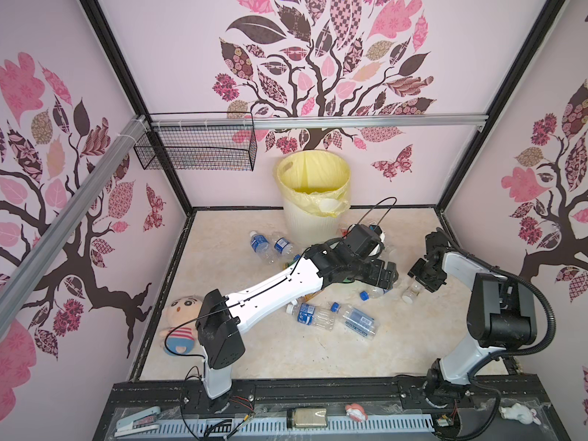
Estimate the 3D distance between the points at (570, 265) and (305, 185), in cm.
85.5
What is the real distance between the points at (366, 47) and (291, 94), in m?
0.262
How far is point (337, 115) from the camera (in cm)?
95.6
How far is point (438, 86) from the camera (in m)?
0.897
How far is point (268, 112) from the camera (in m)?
0.933
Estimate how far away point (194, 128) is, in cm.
92.7
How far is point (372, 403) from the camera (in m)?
0.746
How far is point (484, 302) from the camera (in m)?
0.493
